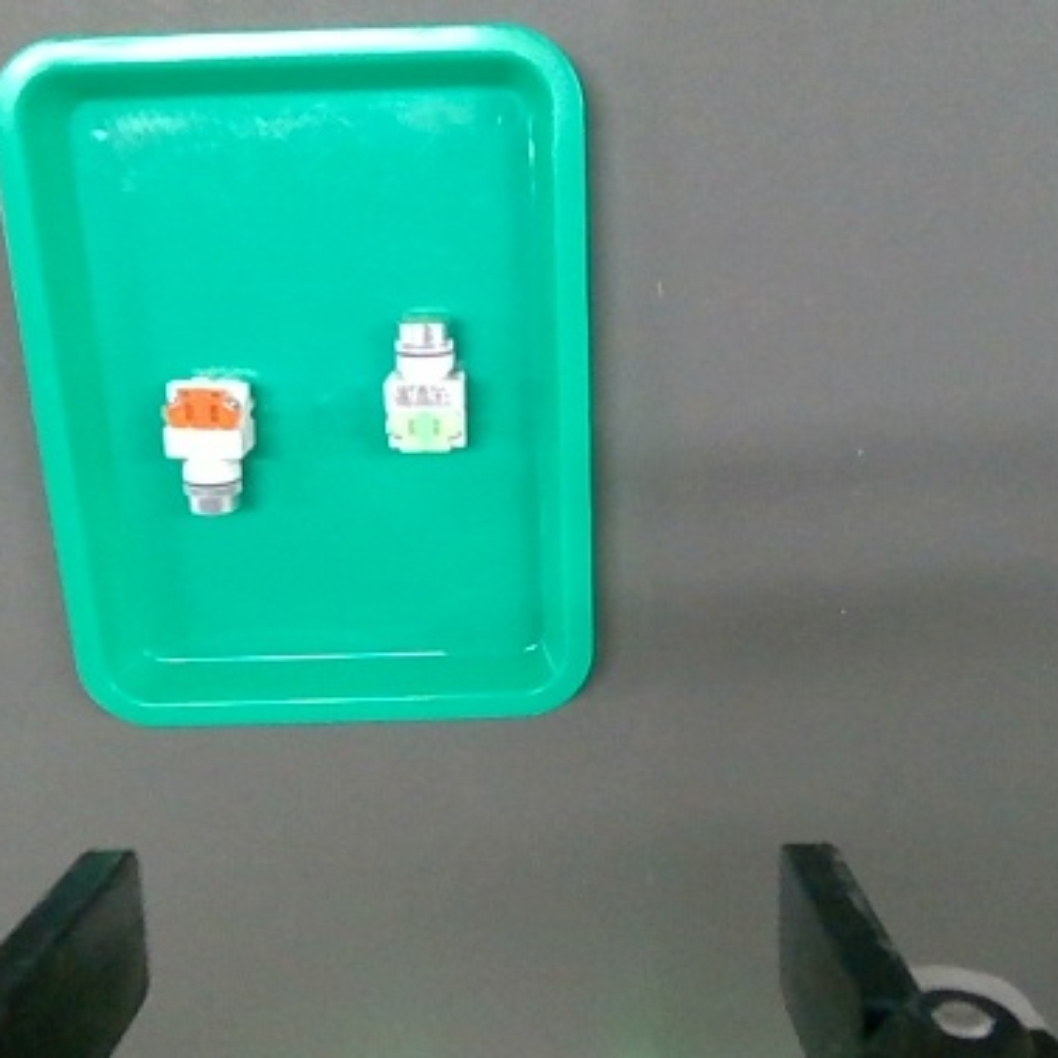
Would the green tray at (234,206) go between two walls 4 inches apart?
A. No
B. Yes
A. No
